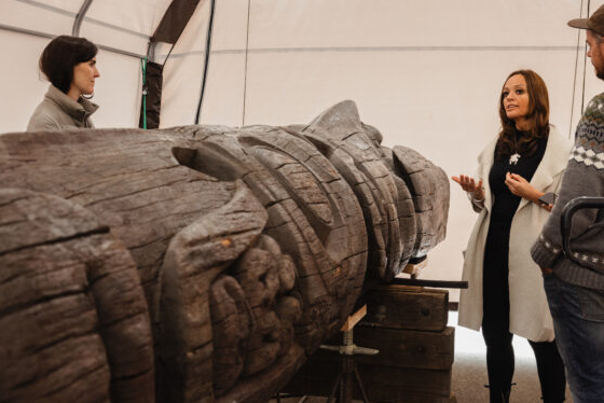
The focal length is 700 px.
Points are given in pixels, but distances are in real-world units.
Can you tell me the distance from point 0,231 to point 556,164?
2641 millimetres

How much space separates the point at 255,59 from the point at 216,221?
498cm

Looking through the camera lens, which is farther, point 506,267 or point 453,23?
point 453,23

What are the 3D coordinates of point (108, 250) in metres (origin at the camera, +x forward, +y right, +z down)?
(1.09, -0.30, 0.08)

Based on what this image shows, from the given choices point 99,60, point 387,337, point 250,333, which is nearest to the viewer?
point 250,333

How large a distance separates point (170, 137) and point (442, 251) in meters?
4.39

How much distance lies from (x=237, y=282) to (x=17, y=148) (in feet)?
1.63

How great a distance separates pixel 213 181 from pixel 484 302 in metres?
2.11

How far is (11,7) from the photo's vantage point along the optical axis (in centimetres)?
467

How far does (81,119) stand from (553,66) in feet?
13.7

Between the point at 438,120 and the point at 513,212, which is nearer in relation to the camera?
the point at 513,212

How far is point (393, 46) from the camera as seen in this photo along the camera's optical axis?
5.98 m

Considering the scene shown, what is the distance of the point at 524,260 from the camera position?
3138mm

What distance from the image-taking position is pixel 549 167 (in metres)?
3.10

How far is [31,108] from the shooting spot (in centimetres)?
495

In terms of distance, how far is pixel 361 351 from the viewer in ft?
8.64

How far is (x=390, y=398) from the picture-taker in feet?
9.57

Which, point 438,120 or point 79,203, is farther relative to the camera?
point 438,120

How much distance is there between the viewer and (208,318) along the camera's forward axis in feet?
4.18

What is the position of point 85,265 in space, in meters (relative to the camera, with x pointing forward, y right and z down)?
(1.04, -0.33, 0.10)

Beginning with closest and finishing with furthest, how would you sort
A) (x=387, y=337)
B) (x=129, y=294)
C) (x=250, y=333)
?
(x=129, y=294) → (x=250, y=333) → (x=387, y=337)

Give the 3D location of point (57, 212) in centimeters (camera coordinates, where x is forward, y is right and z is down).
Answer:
(107, -38, 2)

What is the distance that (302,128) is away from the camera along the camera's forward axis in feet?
9.52
